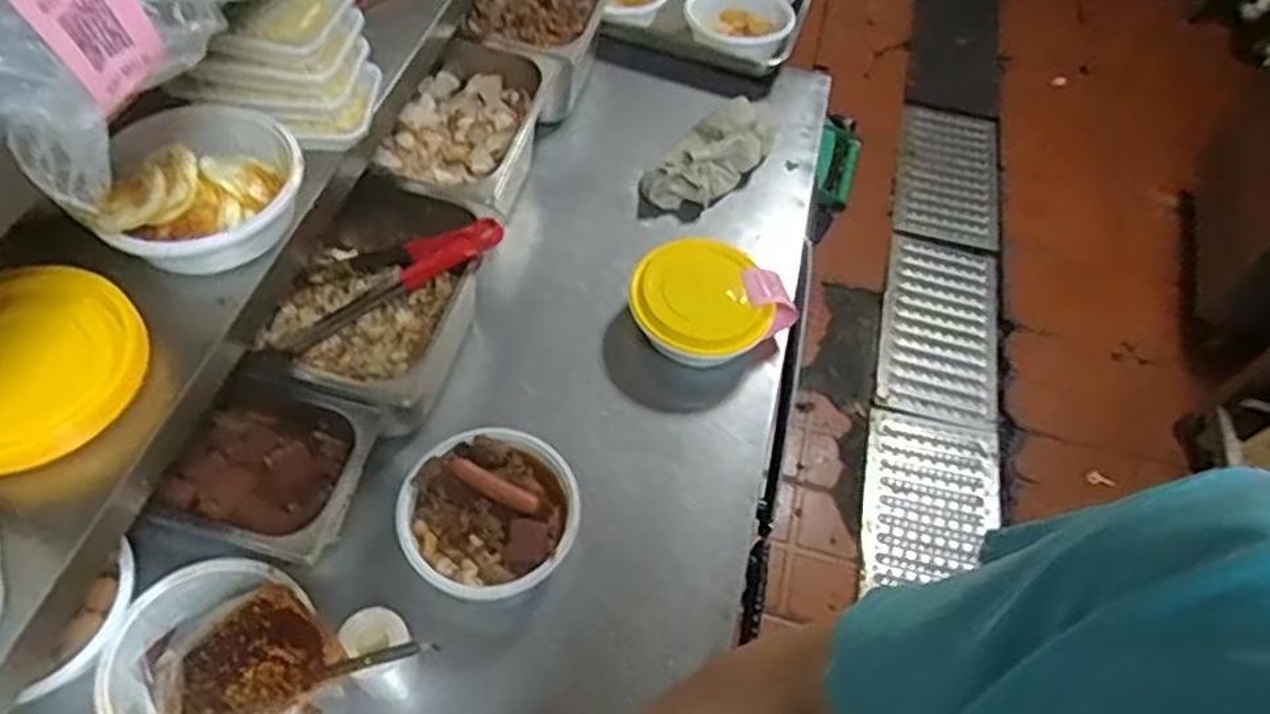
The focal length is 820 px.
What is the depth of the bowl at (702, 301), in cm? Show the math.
Edge pixels: (629, 307), (775, 307)
Physical size: about 17.3 cm
Size in pixels = 775 - 629 = 146 px
Distance from the camera = focal length * physical size / size in pixels = 820 * 17.3 / 146 = 97.2 cm
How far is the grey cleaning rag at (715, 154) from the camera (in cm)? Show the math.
Edge pixels: (656, 208), (766, 104)
Physical size: about 21.5 cm
Size in pixels = sqrt((766 - 656)^2 + (208 - 104)^2) = 151 px
Distance from the camera = focal length * physical size / size in pixels = 820 * 21.5 / 151 = 116.8 cm
